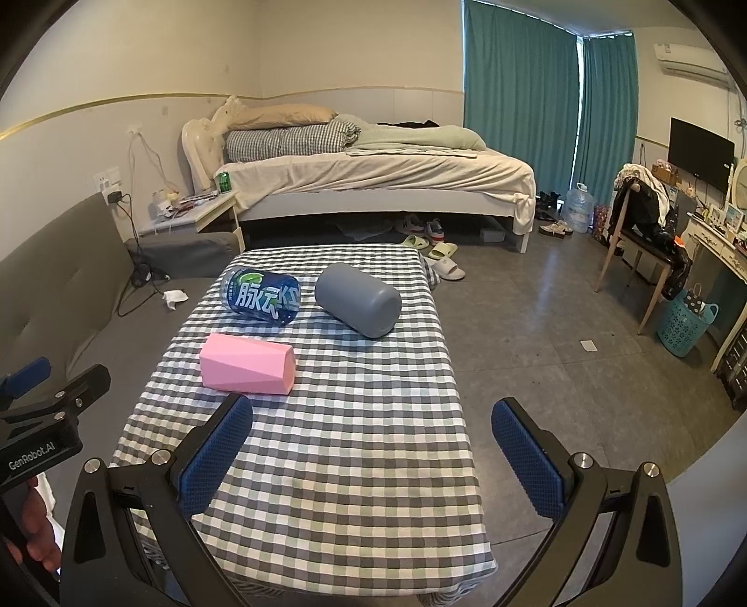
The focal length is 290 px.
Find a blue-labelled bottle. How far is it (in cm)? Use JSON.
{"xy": [250, 292], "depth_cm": 36.6}
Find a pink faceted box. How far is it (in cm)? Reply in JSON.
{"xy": [247, 365], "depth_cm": 26.8}
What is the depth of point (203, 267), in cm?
92.7
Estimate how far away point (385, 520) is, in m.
0.19
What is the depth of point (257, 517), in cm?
18.7
